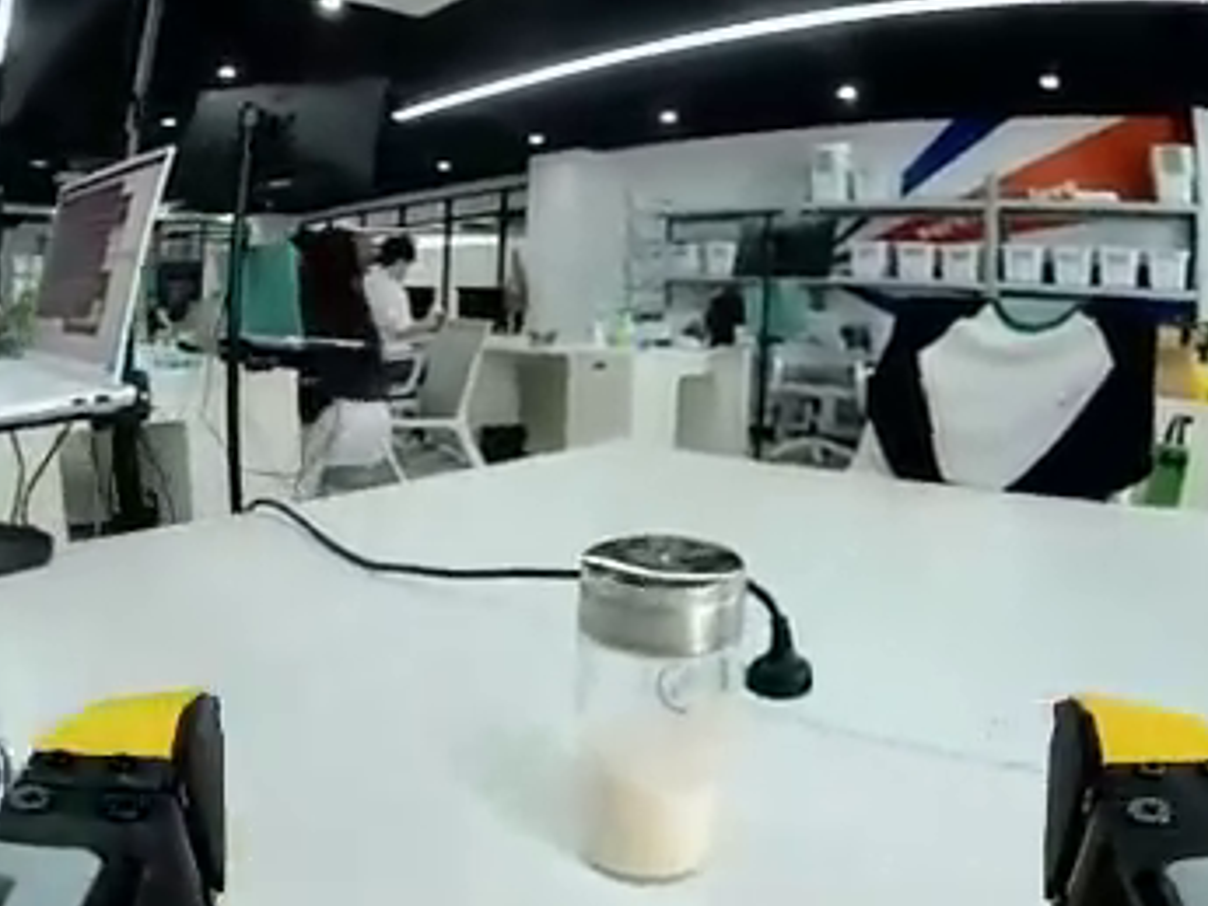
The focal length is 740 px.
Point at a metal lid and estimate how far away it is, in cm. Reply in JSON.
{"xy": [663, 596], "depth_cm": 21.2}
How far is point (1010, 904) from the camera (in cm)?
18.8
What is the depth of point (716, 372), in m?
4.161
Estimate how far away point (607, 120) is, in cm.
540.1
